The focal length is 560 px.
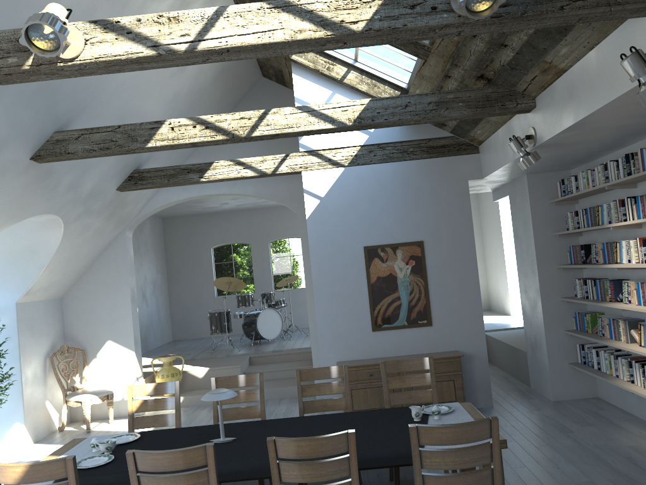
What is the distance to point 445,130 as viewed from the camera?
691 centimetres

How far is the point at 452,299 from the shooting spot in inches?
269

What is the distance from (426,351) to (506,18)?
459 centimetres

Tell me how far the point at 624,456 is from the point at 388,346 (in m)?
2.76

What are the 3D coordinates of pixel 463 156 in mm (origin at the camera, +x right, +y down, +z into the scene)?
(1735, -1057, 6915)

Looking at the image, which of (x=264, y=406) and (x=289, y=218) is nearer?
(x=264, y=406)

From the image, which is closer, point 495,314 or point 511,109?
point 511,109

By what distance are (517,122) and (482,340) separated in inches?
107

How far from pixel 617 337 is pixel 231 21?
16.2 ft

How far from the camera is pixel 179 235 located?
44.1 feet

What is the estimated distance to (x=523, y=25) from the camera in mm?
3115

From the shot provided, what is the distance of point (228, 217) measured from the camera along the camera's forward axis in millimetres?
13438

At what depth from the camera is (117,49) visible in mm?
3037

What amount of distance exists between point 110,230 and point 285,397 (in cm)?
351

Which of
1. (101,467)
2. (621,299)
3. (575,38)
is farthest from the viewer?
(621,299)

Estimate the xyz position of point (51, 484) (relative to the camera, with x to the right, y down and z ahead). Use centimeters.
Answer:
(-143, 128, 295)

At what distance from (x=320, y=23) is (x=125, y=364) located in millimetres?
6615

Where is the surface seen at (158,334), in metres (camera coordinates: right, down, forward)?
(-3.64, 2.03, 12.35)

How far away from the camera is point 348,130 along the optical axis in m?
5.12

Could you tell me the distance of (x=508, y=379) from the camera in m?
8.11

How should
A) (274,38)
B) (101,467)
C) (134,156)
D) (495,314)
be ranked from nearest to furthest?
(274,38)
(101,467)
(134,156)
(495,314)

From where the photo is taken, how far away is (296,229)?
13387 mm

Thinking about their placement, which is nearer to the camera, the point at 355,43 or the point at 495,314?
the point at 355,43
